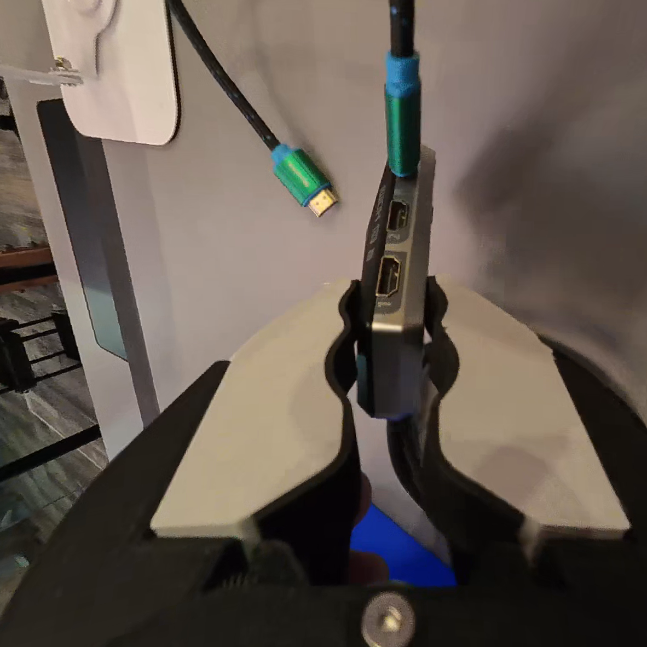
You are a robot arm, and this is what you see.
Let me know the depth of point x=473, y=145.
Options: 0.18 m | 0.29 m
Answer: 0.18 m
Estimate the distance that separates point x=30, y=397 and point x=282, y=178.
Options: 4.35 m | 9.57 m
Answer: 4.35 m
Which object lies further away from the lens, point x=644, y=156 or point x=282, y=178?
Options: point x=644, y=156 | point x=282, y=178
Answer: point x=282, y=178
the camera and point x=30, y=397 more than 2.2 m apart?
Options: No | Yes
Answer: Yes
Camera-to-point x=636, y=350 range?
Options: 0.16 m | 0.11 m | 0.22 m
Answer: 0.16 m
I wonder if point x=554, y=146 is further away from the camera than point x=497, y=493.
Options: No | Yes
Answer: Yes
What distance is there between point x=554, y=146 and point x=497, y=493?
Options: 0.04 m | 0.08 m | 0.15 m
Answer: 0.15 m
